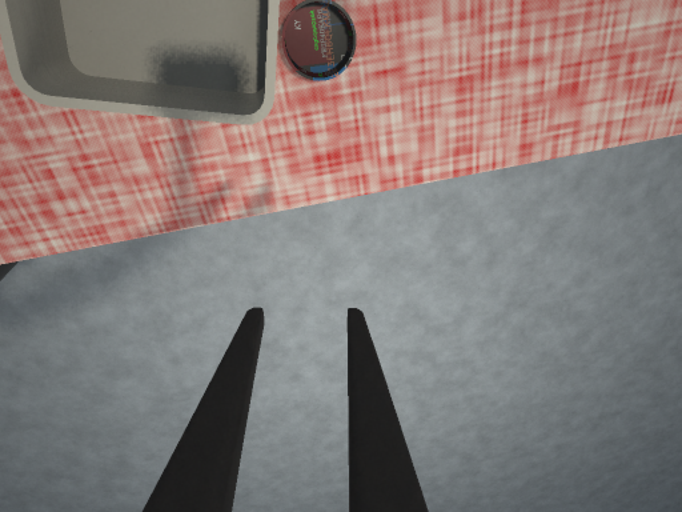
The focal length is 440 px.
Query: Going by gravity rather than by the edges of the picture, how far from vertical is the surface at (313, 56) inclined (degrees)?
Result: Approx. 90 deg.
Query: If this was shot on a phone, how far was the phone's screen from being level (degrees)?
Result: Approx. 32 deg.
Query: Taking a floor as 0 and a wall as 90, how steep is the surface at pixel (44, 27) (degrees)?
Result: Approx. 90 deg.
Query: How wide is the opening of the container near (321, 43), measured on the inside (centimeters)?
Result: Approx. 4.6 cm.
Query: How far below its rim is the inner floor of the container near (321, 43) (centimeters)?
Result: Approx. 1.9 cm.
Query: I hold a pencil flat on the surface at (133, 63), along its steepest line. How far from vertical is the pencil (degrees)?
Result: Approx. 90 deg.
